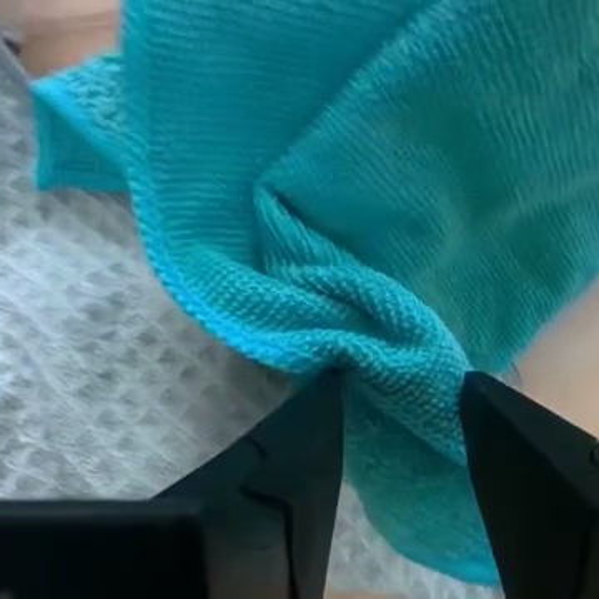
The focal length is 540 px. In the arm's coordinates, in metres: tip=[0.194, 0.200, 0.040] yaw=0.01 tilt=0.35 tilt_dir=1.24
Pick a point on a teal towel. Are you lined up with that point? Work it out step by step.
Teal towel: at (385, 353)
Going straight down, the gripper lands at: (412, 398)
Gap right in the image ≈ -0.006 m
Gap up in the image ≈ 0.010 m
Image right, in the arm's axes = (cos(yaw), sin(yaw)) = (cos(0.01), sin(0.01)) = (1.000, 0.010)
Image up, in the arm's axes = (-sin(yaw), cos(yaw)) = (-0.010, 1.000)
Move = gap right × image right + gap up × image up = -0.006 × (1.000, 0.010) + 0.010 × (-0.010, 1.000) = (-0.006, 0.010) m
Target = tip + move = (0.194, 0.200) + (-0.006, 0.010) = (0.188, 0.210) m
Length of the move = √((-0.006)² + 0.010²) = 0.012 m
Lined up (within 0.02 m)? 0.012 < 0.02, so yes
